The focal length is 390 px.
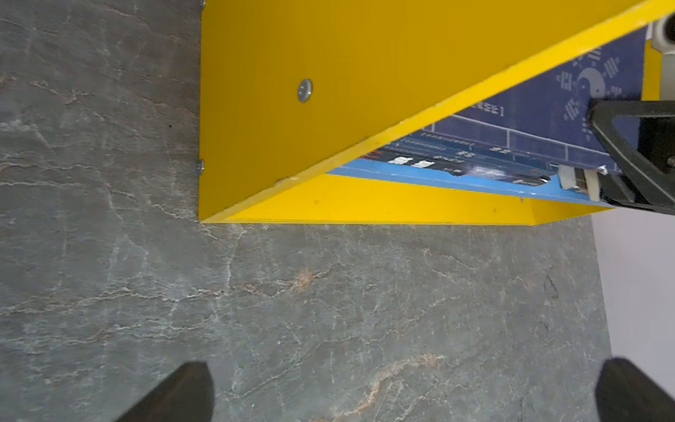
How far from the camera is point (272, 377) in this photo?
1.012ft

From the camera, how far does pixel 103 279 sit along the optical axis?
0.846 ft

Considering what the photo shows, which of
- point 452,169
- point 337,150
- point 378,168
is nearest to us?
point 337,150

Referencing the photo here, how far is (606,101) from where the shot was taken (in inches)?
8.31

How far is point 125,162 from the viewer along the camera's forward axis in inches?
10.83

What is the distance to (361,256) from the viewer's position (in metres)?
0.376

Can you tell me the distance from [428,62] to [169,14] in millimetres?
254

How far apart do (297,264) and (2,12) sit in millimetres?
236

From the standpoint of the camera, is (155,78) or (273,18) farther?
(155,78)

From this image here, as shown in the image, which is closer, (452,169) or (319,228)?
(452,169)

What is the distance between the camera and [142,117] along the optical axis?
28.6 cm

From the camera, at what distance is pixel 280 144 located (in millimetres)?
211

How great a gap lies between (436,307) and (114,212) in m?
0.307

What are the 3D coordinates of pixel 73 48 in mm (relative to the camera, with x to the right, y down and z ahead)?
(-164, -98, 268)

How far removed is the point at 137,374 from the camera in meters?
0.260

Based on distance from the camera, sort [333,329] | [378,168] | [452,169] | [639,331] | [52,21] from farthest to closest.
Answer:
[639,331] → [333,329] → [52,21] → [452,169] → [378,168]

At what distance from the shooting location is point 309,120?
190 millimetres

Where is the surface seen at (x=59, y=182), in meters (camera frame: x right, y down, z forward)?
(-0.156, -0.018, 0.253)

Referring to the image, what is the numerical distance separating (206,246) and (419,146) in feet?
0.567

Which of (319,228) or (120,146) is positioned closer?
(120,146)

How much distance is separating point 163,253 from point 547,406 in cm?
51.8

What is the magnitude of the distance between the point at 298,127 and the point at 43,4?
0.630 ft

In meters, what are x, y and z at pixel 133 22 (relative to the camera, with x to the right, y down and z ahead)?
(-0.142, -0.127, 0.292)
